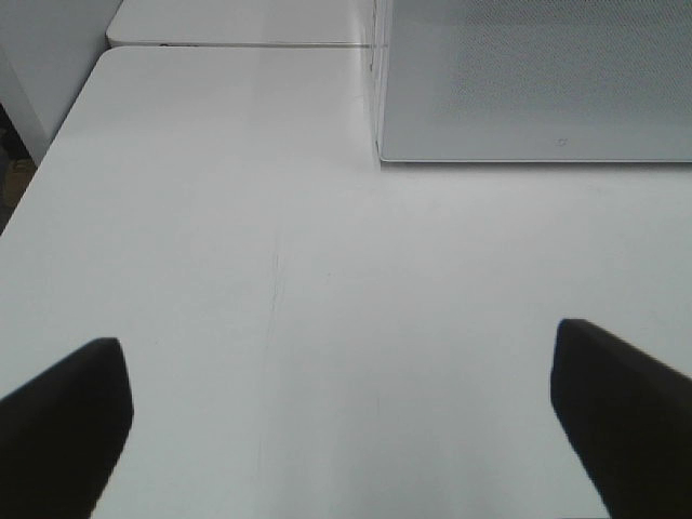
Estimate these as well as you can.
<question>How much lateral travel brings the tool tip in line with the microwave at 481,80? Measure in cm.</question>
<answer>right 12.2 centimetres</answer>
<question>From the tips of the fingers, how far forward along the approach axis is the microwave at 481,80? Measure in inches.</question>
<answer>14.5 inches</answer>
